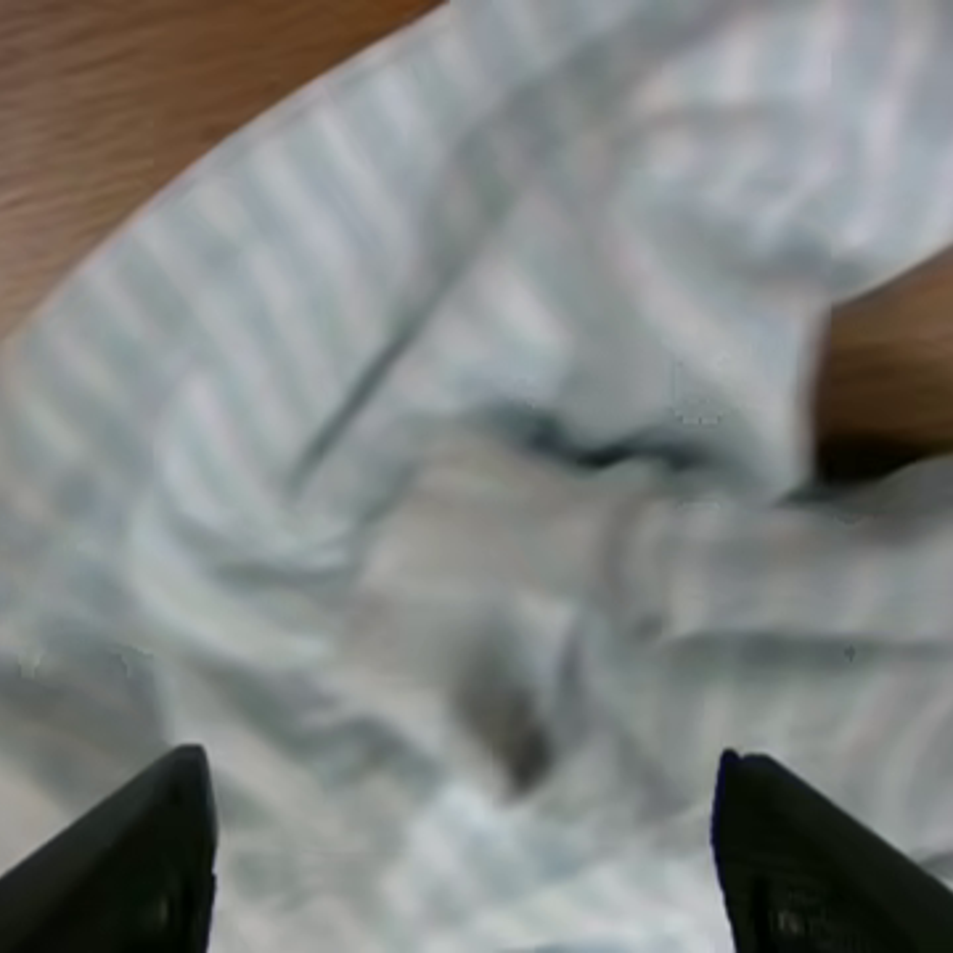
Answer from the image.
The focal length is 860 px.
### Would the hand remain short of the striped cloth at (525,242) following a 3.3 centimeters forward move along its axis? (Y/N)
Y

### How much lateral travel brings the tool tip in line with the striped cloth (cm)? Tell me briefly.
Roughly 0.6 centimeters right for the striped cloth.

### need the TCP aimed at the striped cloth, camera frame up or down? Tell me briefly.
It's up.

